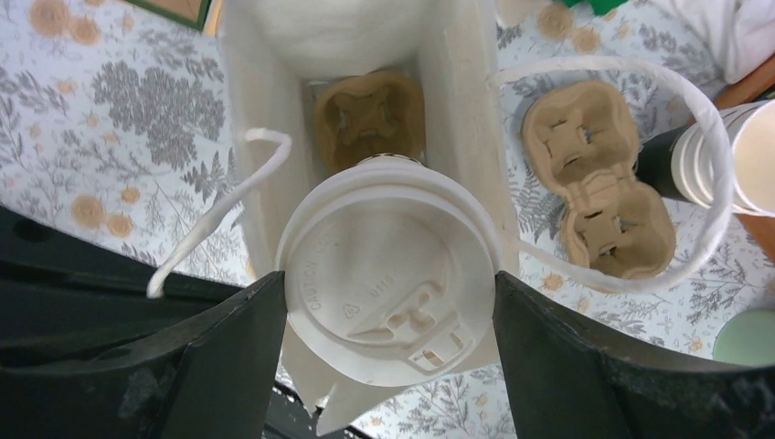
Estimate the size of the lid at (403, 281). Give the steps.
Real size ≈ 8.2 cm
Edge pixels: (301, 202), (479, 340)
Size in pixels = sqrt((479 - 301)^2 + (340 - 202)^2) = 225 px
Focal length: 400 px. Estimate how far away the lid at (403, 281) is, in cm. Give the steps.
Depth = focal length * real size / size in pixels = 400 * 8.2 / 225 = 14.6 cm
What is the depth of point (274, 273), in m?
0.13
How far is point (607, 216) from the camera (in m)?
0.43
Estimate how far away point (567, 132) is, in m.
0.43
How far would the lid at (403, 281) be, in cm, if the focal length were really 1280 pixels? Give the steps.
Depth = focal length * real size / size in pixels = 1280 * 8.2 / 225 = 46.6 cm
